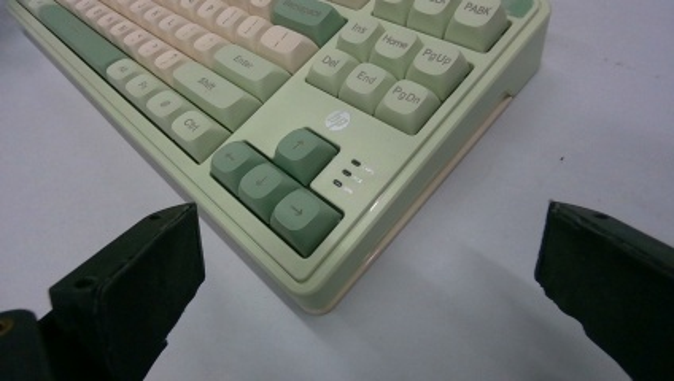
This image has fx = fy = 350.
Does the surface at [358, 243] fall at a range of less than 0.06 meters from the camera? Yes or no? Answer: no
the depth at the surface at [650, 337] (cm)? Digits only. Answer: 6.1
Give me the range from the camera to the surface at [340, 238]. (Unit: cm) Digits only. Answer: 11.1
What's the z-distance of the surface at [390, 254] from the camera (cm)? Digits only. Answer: 12.8
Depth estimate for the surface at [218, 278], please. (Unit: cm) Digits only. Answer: 13.7
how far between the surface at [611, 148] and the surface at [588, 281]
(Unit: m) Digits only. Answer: 0.089
